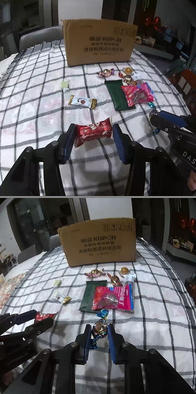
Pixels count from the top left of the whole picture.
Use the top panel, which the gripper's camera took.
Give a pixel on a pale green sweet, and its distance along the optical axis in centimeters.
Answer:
(64, 86), 21.6 centimeters

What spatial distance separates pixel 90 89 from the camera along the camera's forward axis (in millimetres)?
229

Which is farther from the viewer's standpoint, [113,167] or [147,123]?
[147,123]

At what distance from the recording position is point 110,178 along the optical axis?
110 mm

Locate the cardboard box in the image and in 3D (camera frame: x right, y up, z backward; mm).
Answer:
(99, 45), at (8, 161, -252)

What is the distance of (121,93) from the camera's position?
213 millimetres

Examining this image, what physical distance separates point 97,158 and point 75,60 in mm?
266

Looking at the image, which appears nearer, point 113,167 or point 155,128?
point 113,167

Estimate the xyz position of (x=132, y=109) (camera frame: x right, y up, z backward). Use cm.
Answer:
(7.9, -2.5, -20.3)

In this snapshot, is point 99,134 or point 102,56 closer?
point 99,134

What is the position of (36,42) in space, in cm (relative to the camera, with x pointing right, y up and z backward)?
(-43.9, 41.2, -46.7)

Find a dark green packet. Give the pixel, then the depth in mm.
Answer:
[118, 95], 210 mm

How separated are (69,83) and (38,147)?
0.567ft

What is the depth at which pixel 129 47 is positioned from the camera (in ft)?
0.931

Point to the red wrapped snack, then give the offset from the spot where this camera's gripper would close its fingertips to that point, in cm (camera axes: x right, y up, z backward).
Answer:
[93, 133], offset (0.0, -0.3, 1.6)

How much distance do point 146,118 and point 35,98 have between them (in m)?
0.274

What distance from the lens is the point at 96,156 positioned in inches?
5.28

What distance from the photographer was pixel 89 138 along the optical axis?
112 millimetres

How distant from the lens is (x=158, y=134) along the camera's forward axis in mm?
166

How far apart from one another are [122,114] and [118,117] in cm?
1.3

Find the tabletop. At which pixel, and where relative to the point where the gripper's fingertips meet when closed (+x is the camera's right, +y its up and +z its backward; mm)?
(35, 114), offset (-133, 6, -39)

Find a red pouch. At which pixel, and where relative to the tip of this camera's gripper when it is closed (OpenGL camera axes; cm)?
[138,94], offset (9.8, 5.0, -6.8)

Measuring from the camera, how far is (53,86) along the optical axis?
0.738 ft
